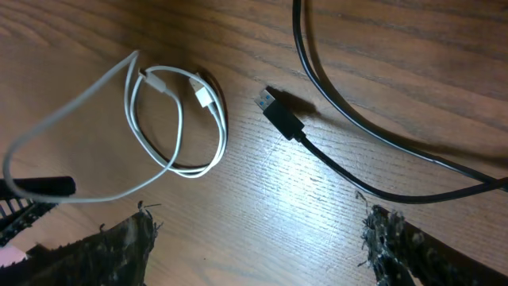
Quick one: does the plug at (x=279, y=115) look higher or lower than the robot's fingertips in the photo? higher
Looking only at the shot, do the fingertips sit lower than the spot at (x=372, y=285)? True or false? false
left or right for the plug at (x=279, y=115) right
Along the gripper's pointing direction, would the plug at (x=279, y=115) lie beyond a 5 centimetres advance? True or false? true
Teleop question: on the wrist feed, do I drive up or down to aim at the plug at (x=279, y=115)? up
